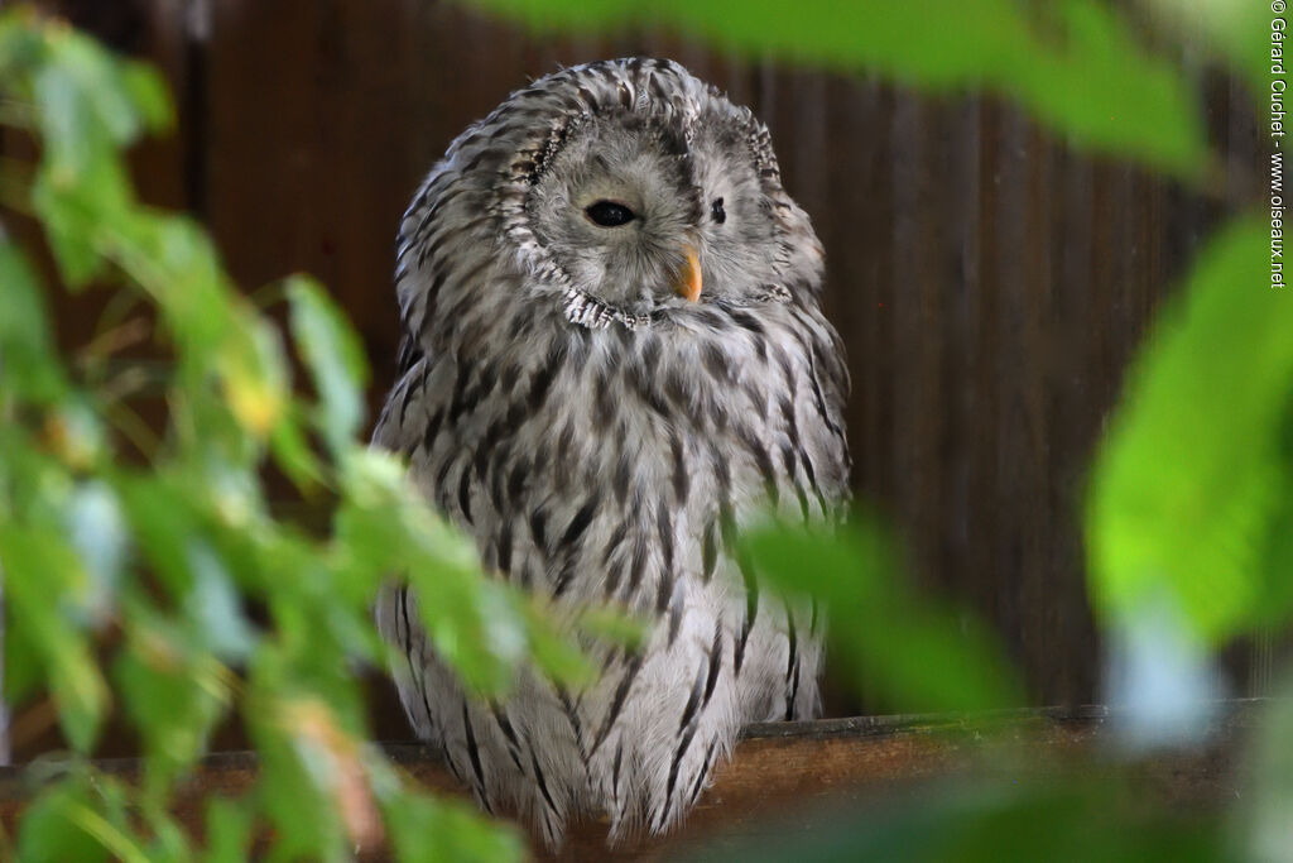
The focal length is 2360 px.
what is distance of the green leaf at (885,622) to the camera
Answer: 70.6 centimeters
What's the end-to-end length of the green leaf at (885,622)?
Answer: 9.0 centimeters
